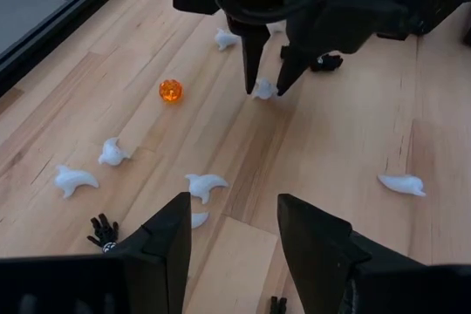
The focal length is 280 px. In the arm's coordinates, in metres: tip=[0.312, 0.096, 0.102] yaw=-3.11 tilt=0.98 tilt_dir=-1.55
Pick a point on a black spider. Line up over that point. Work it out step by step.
Black spider: pixel (102, 231)
Where the gripper would land: (232, 277)
Gap right in the picture ≈ -0.095 m
Gap up in the picture ≈ 0.030 m
Picture right, in the arm's axes = (cos(yaw), sin(yaw)) = (cos(-3.11), sin(-3.11)) = (-1.000, -0.032)
Picture up, in the arm's axes = (-sin(yaw), cos(yaw)) = (0.032, -1.000)
Move = gap right × picture right + gap up × picture up = -0.095 × (-1.000, -0.032) + 0.030 × (0.032, -1.000) = (0.096, -0.027) m
New position = tip + move = (0.312, 0.096) + (0.096, -0.027) = (0.408, 0.069) m
Length of the move = √(0.096² + (-0.027)²) = 0.100 m
Lined up already (within 0.02 m)? 0.100 ≥ 0.02, so no
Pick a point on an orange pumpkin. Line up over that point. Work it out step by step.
Orange pumpkin: pixel (170, 90)
Where the gripper would land: (232, 277)
Gap right in the picture ≈ -0.058 m
Gap up in the picture ≈ 0.168 m
Picture right, in the arm's axes = (cos(yaw), sin(yaw)) = (cos(-3.11), sin(-3.11)) = (-1.000, -0.032)
Picture up, in the arm's axes = (-sin(yaw), cos(yaw)) = (0.032, -1.000)
Move = gap right × picture right + gap up × picture up = -0.058 × (-1.000, -0.032) + 0.168 × (0.032, -1.000) = (0.063, -0.166) m
New position = tip + move = (0.312, 0.096) + (0.063, -0.166) = (0.375, -0.070) m
Length of the move = √(0.063² + (-0.166)²) = 0.178 m
Lined up already (within 0.02 m)? 0.178 ≥ 0.02, so no
